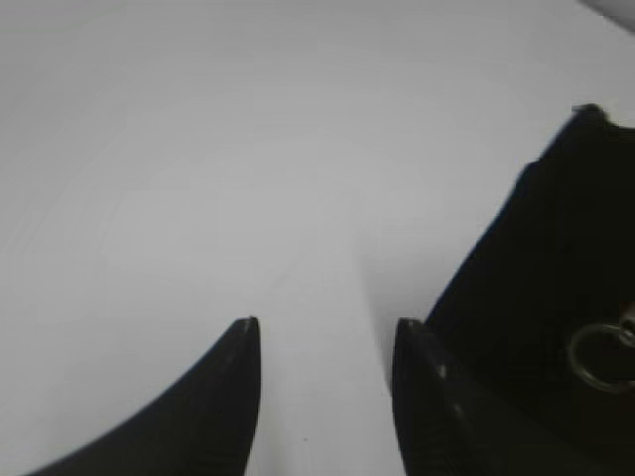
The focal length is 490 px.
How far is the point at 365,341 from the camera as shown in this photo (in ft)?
0.819

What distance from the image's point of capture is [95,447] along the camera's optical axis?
2.61 inches

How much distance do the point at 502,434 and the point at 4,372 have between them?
214 millimetres

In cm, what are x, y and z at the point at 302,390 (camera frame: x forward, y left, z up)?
(22.6, 0.8, -7.7)

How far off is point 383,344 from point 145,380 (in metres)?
0.114

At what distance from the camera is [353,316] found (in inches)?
10.27

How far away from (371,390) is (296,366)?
3.7cm

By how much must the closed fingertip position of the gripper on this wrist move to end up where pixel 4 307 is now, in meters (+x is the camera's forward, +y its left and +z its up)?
(0.113, 0.152, -0.007)

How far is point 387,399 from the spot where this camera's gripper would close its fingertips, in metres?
0.121

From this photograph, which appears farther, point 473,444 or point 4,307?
point 4,307

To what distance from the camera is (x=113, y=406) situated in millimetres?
205

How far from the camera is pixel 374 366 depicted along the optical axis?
9.41 inches

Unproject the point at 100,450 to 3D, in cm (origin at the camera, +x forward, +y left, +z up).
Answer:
(6.5, 2.9, -3.0)

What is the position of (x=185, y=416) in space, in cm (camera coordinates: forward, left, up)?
(7.5, 2.1, -2.9)

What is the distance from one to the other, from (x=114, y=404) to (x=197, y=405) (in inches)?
5.92

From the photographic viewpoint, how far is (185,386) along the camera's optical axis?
0.084 metres

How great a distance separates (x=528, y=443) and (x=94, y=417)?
0.184 m

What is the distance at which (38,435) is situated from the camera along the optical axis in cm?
19.2

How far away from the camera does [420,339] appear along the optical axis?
0.104 m

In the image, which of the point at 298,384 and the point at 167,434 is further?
the point at 298,384

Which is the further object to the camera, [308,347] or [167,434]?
[308,347]

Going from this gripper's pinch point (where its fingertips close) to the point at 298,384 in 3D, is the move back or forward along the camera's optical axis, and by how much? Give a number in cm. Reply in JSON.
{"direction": "forward", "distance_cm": 10.7}

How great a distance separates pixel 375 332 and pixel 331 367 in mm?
32

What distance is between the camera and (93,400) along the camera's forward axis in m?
0.205
